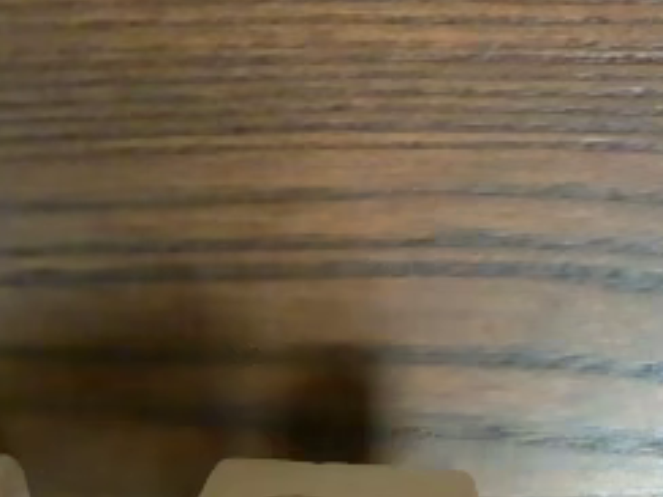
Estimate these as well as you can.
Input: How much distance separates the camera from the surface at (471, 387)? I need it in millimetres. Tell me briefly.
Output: The distance between the lens and the surface at (471, 387) is 108 mm.
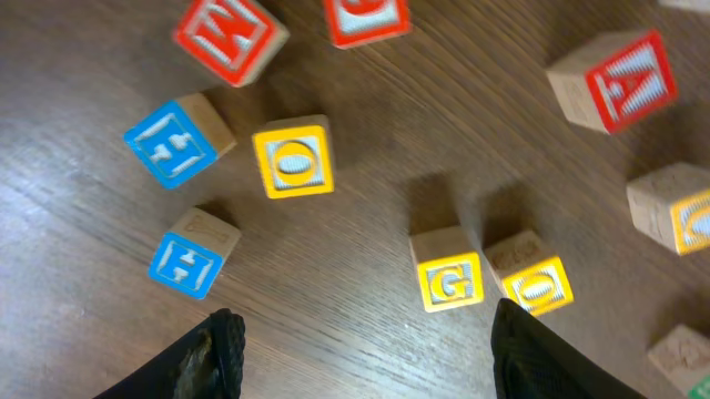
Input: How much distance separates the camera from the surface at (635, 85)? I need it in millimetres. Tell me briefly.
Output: The distance between the lens and the surface at (635, 85) is 146 mm.
